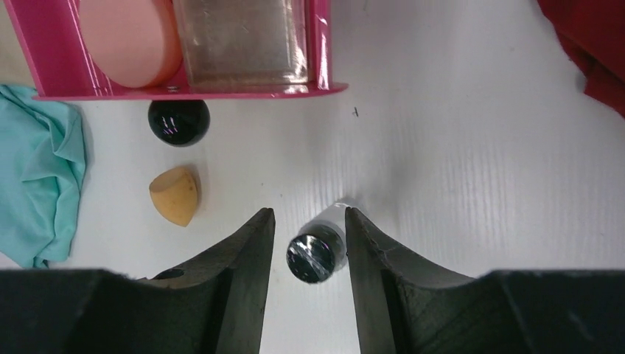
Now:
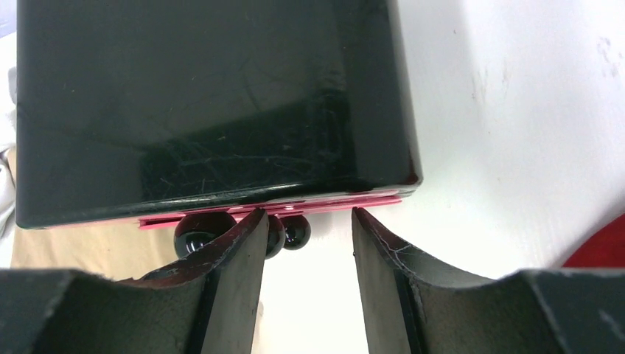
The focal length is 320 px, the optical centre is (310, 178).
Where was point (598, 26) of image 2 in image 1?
out of view
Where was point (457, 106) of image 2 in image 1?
out of view
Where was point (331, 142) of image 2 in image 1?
moved
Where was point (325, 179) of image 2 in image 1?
moved
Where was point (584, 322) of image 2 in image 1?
on the gripper
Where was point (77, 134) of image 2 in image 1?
out of view
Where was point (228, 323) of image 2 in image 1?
on the gripper
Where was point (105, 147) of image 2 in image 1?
out of view
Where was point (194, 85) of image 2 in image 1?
out of view
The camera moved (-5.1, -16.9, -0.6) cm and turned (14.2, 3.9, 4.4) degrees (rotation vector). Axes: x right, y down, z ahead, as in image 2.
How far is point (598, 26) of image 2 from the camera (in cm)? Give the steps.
Match in image 1: out of view, so can't triangulate
Estimated depth ≈ 24.2 cm
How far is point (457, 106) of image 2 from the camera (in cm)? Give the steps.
Match in image 1: out of view, so can't triangulate
Estimated depth ≈ 26.6 cm
